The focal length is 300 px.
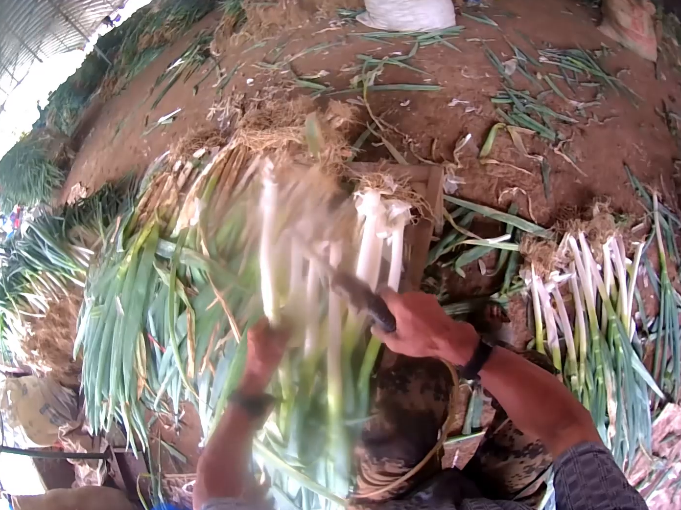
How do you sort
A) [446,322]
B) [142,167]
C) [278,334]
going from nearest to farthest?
[446,322]
[278,334]
[142,167]

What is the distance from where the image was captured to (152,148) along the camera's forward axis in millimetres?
1781

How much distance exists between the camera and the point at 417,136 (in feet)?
3.594

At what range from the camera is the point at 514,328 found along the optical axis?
75.6cm

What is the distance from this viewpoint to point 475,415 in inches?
28.04

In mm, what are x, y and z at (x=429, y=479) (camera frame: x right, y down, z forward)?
(162, 399, 406)

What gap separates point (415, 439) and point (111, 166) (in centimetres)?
264.6

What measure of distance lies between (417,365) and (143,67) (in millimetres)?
4130

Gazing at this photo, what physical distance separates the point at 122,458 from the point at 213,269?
46.61 inches

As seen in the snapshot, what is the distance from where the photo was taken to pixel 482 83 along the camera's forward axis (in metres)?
1.110

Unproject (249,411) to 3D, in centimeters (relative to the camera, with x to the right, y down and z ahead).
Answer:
(-13.5, 23.6, 39.3)

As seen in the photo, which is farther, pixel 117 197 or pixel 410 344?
pixel 117 197

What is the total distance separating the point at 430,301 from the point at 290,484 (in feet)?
1.602

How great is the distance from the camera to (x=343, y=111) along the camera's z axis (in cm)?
76.4

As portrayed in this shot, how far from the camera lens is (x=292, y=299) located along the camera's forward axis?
53.7 centimetres

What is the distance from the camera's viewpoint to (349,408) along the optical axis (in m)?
0.513

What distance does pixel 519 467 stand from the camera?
315 mm

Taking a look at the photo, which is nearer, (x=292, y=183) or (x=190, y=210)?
(x=190, y=210)

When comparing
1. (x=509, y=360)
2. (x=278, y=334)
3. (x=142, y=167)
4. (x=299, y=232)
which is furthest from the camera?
(x=142, y=167)

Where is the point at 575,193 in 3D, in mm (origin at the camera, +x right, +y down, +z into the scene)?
(863, -220, 834)

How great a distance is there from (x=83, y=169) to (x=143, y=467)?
2.738 m

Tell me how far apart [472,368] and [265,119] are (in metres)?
0.781

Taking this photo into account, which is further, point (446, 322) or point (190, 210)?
point (190, 210)
